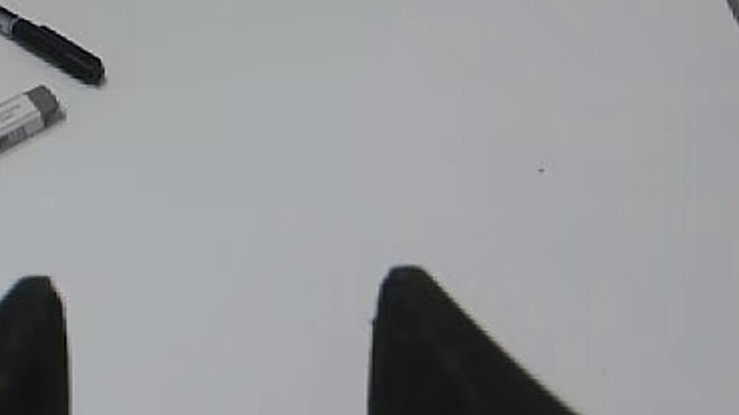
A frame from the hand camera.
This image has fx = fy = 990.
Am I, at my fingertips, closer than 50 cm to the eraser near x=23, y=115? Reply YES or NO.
YES
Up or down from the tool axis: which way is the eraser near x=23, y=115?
down
